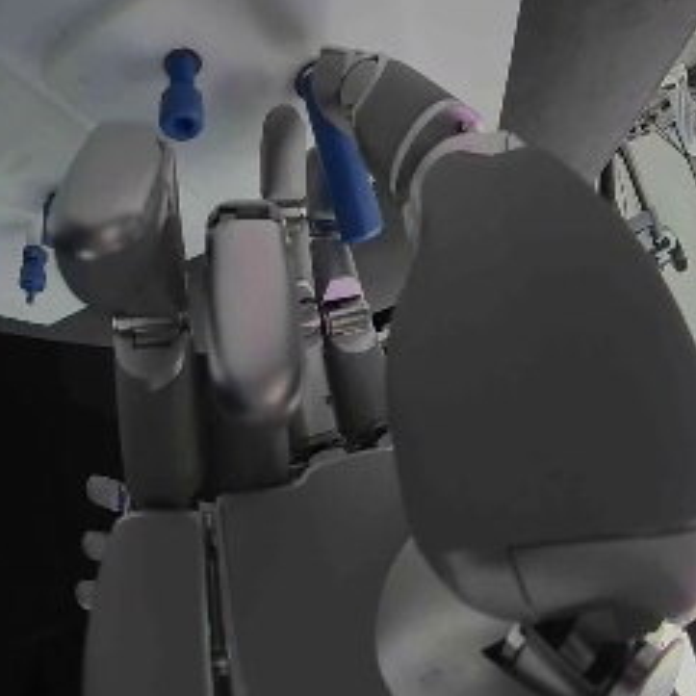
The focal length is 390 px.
The distance from the camera to the spot at (371, 264) is 39 cm.
The camera is separated from the spot at (668, 99) by 165 cm.
From the look of it, the spot at (454, 10) is 11 cm from the camera.
The z-distance from the camera to the spot at (252, 88) is 12 cm.
